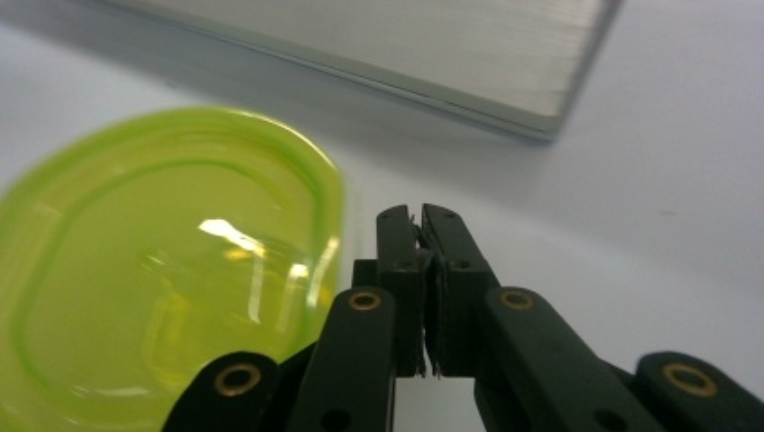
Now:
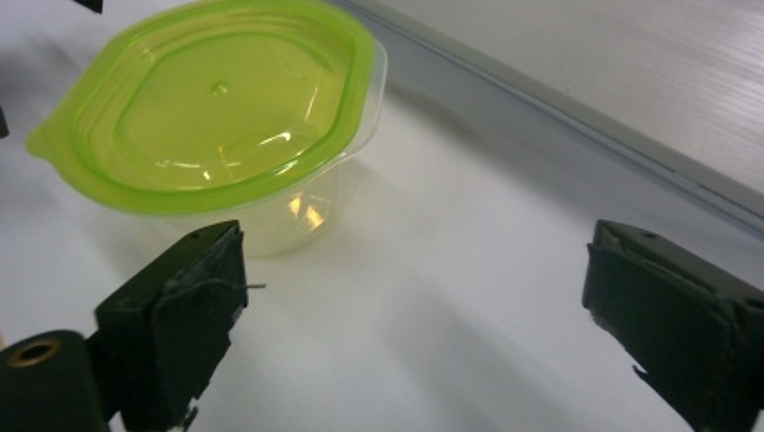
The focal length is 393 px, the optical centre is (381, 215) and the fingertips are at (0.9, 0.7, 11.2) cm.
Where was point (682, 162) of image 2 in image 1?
[436, 90]
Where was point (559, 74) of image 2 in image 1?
[328, 38]
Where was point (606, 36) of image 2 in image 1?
out of view
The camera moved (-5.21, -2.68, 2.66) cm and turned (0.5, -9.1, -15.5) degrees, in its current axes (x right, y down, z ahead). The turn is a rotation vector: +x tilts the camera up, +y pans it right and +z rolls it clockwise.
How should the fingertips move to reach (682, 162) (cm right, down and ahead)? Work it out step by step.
Same point in image 1: (436, 90)
Lens distortion: small
Corrected for the turn = (436, 90) rotated by (-0.5, 9.1, 15.5) degrees = (533, 117)
Disparity in x = 533 - 682 = -149 px
Pixels from centre = 533 - 381 = 152 px
Depth = (focal length * move right - pixels from centre * move ahead) / disparity = (393 * (-5.21) - 152 * 2.66) / (-149) = (-2047.53 - 404.32) / (-149) = -2451.85 / (-149) = 16.5 cm
Right of the camera = (x - centre x) * depth / focal length = (682 - 381) * 16.5 / 393 = 12.6 cm
Down from the camera = (y - centre y) * depth / focal length = (162 - 215) * 16.5 / 393 = -2.2 cm
Offset = (right, down, depth) - fingertips = (12.6, -2.2, 16.5) - (0.9, 0.7, 11.2) = (11.7, -2.9, 5.3) cm
Would closing now pinch that exact spot? no
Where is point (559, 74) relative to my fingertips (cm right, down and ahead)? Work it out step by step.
Same point in image 1: (328, 38)
Lens distortion: small
Corrected for the turn = (328, 38) rotated by (-0.5, 9.1, 15.5) degrees = (439, 43)
Disparity in x = 439 - 559 = -120 px
Pixels from centre = 439 - 381 = 58 px
Depth = (focal length * move right - pixels from centre * move ahead) / disparity = (393 * (-5.21) - 58 * 2.66) / (-120) = (-2047.53 - 154.28) / (-120) = -2201.81 / (-120) = 18.3 cm
Right of the camera = (x - centre x) * depth / focal length = (559 - 381) * 18.3 / 393 = 8.3 cm
Down from the camera = (y - centre y) * depth / focal length = (74 - 215) * 18.3 / 393 = -6.6 cm
Offset = (right, down, depth) - fingertips = (8.3, -6.6, 18.3) - (0.9, 0.7, 11.2) = (7.4, -7.3, 7.1) cm
Would closing now pinch that exact spot? no
